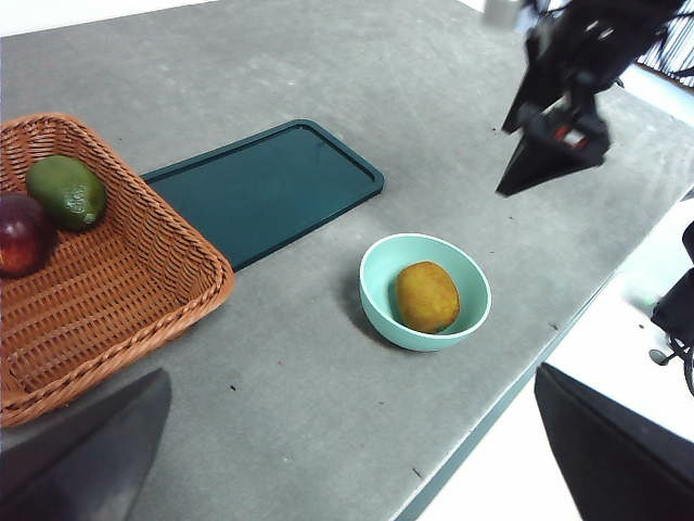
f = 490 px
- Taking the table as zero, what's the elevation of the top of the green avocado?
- About 6.5 cm.
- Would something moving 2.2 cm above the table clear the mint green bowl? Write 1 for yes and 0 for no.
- 0
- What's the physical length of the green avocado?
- About 7.4 cm.
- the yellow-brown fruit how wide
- About 5.8 cm.
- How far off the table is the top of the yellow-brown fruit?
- About 4.4 cm.
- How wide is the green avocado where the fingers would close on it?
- About 5.0 cm.
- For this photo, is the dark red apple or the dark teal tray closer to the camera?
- The dark red apple.
